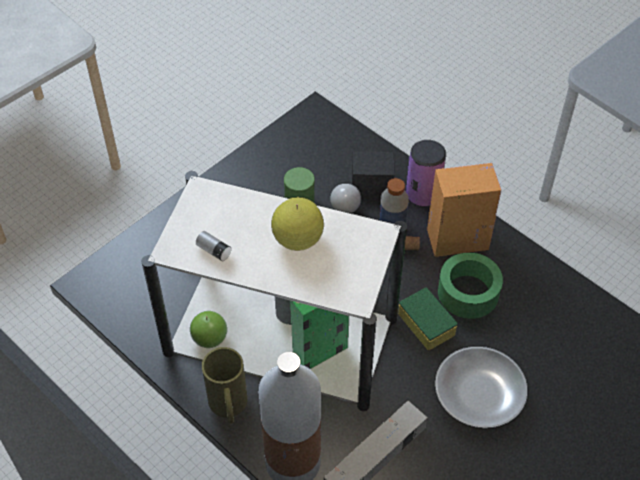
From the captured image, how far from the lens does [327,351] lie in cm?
172.4

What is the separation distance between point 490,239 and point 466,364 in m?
0.26

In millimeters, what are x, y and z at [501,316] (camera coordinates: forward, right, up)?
(1809, 318, -134)

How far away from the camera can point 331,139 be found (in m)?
2.06

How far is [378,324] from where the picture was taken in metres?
1.79

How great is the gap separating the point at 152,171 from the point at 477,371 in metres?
1.44

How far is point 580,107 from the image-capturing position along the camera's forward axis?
3.06 metres

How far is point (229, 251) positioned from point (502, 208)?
1.43 m

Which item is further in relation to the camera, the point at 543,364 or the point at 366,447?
the point at 543,364

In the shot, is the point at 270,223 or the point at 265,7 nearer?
the point at 270,223

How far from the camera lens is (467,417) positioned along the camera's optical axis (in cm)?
167.8

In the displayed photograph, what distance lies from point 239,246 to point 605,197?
1.58 meters

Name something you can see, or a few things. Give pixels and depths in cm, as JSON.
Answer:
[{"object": "mug", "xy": [226, 392], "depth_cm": 160.6}, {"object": "bowl", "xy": [481, 387], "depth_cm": 171.9}]

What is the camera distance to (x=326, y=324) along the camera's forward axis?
165.5 centimetres

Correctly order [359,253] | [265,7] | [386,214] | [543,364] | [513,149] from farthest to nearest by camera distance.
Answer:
[265,7] > [513,149] > [386,214] > [543,364] > [359,253]

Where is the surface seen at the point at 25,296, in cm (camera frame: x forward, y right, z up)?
(265.0, -75.6, -14.5)

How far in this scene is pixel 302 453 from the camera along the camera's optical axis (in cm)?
152.6

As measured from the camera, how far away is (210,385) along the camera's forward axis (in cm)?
161.7
